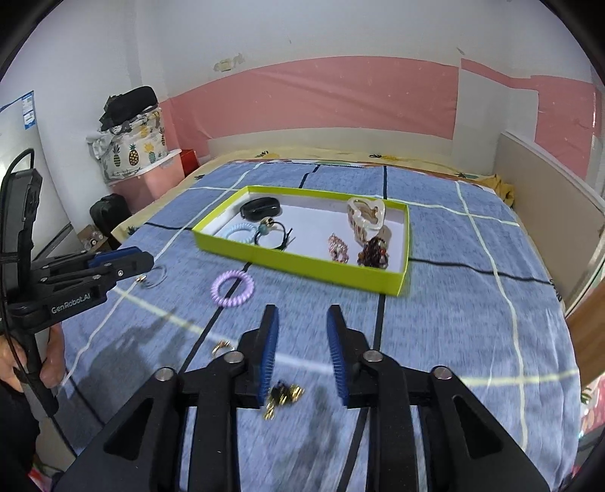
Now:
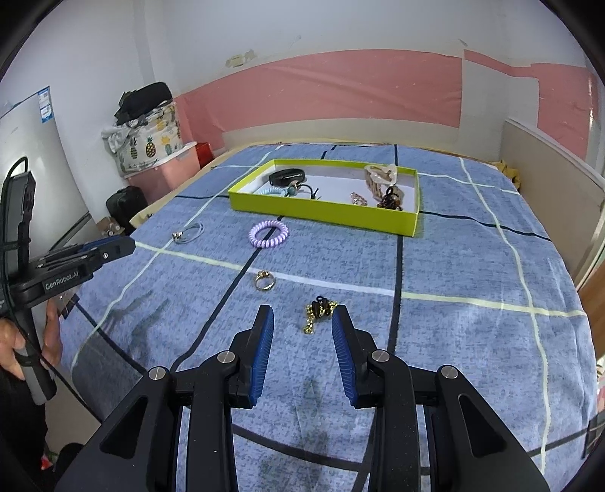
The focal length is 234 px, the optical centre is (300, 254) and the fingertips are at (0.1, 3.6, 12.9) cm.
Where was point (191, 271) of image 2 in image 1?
[151, 327]
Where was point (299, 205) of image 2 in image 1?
[268, 255]
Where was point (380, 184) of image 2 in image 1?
[364, 228]
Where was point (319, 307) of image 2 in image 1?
[279, 394]
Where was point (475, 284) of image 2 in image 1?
[463, 358]
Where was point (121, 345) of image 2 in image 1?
[90, 401]
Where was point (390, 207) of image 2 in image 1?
[373, 261]
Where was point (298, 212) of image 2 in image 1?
[267, 261]
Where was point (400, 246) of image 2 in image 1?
[381, 310]
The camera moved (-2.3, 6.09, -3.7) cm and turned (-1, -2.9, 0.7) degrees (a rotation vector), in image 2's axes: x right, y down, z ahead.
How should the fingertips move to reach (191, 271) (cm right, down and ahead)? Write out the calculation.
Same point in image 1: (151, 327)
Lens distortion: too large to triangulate
Estimated depth ≈ 26.4 cm
Right of the camera ≈ -13.5 cm
Down from the camera ≈ 2.0 cm
Offset = (right, down, depth) - fingertips = (-13.5, 2.0, 26.4) - (0.1, 3.6, 12.9) = (-13.6, -1.6, 13.5) cm
Between the fingers? no
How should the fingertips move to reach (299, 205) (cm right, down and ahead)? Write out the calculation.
Same point in image 1: (268, 255)
Lens distortion: small
With the camera's turn undone = (268, 255) rotated by (1, 2.9, -0.7) degrees = (280, 251)
Parallax in y = 251 - 205 = 46 px
Pixels from centre = 251 - 254 = -3 px
Depth = (focal length · move down - pixels from centre · move ahead) / parallax = (234 · 6.09 - (-3) · (-3.7)) / 46 = (1425.06 - 11.1) / 46 = 1413.96 / 46 = 30.7 cm
Right of the camera = (x - centre x) · depth / focal length = (299 - 300) · 30.7 / 234 = -0.1 cm
Down from the camera = (y - centre y) · depth / focal length = (205 - 254) · 30.7 / 234 = -6.4 cm
Offset = (right, down, depth) - fingertips = (-0.1, -6.4, 30.7) - (0.1, 3.6, 12.9) = (-0.2, -10.0, 17.8) cm
Between the fingers? no
